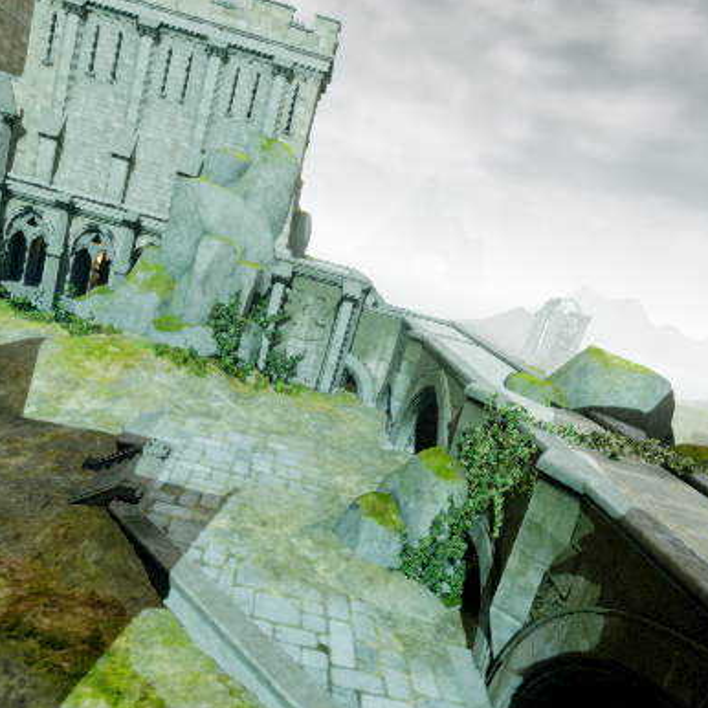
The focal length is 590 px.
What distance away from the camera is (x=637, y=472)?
12687mm

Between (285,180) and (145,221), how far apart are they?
6975 millimetres

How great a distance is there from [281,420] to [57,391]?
8568mm

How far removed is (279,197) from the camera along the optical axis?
1092 inches

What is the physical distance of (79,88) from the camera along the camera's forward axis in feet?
88.3

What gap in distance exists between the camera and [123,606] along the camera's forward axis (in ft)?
39.8

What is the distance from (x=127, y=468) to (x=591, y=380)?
44.9ft

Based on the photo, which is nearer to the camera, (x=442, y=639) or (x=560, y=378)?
(x=442, y=639)

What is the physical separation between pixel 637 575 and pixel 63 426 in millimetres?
17292

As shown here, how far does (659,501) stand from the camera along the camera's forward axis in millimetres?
10982

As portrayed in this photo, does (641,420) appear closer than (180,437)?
Yes

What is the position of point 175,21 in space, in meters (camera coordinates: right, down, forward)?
(-8.23, -15.20, 26.54)

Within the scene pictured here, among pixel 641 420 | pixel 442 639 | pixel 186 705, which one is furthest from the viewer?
pixel 641 420

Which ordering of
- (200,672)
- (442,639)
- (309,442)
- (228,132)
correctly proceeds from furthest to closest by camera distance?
(228,132)
(309,442)
(442,639)
(200,672)

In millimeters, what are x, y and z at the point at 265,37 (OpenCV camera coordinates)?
(-4141, -14466, 26842)

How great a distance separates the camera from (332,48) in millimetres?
27336

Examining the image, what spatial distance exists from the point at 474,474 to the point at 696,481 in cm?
459

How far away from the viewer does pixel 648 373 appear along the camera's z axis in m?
17.3

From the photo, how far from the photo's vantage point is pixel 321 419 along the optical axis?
84.2ft

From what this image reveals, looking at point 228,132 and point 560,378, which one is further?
point 228,132

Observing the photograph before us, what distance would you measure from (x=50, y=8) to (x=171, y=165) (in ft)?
28.3

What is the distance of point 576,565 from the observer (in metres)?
9.92

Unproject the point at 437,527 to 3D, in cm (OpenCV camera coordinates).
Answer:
(198, 420, 1434)
